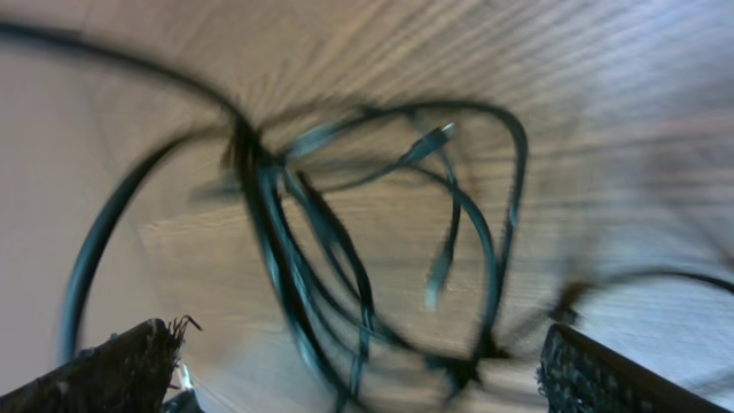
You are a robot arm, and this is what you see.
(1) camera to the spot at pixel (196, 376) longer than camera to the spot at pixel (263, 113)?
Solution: Yes
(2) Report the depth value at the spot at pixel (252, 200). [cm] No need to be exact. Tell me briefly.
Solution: I'd estimate 44 cm.
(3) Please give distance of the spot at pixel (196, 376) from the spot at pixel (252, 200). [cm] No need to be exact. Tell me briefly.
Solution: Around 55 cm.
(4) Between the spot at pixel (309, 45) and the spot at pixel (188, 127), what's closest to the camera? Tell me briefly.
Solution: The nearer one is the spot at pixel (309, 45).
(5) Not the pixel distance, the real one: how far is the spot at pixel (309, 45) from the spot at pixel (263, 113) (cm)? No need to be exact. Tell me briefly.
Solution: Roughly 10 cm.
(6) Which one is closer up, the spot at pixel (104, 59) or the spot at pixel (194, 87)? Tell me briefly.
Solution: Looks like the spot at pixel (194, 87).
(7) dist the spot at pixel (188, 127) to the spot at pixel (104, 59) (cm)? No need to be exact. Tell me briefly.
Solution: I'd say 30 cm.
